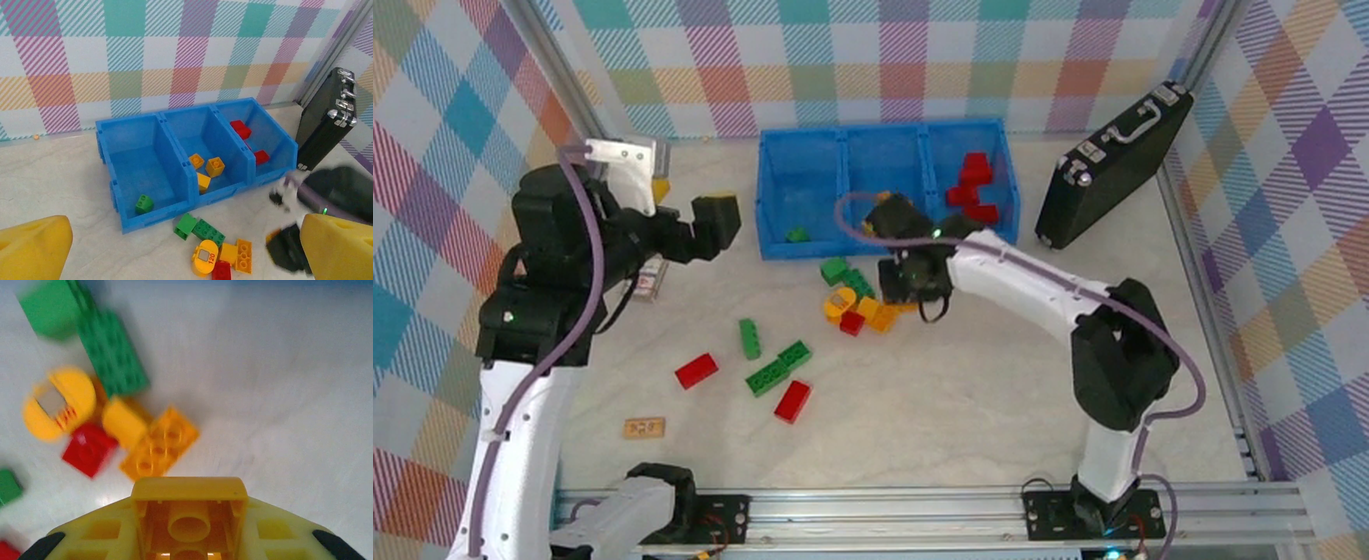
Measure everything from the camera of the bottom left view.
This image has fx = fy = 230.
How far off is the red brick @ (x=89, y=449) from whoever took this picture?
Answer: approximately 17.7 cm
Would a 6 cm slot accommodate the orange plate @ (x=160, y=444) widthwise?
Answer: yes
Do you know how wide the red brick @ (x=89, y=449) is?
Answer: approximately 3.0 cm
